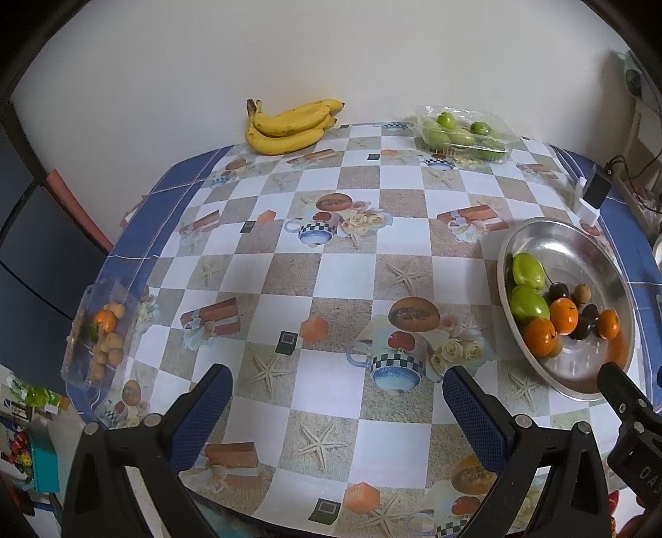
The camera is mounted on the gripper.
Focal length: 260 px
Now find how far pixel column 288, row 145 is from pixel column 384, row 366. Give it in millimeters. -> 451 mm
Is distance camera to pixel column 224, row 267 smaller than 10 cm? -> Nope
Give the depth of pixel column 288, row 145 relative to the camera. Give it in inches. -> 17.8 in
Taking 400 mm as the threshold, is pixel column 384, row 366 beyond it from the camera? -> Nope
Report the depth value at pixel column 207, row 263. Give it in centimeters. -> 34.6 cm
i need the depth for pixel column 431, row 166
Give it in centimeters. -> 36.5 cm
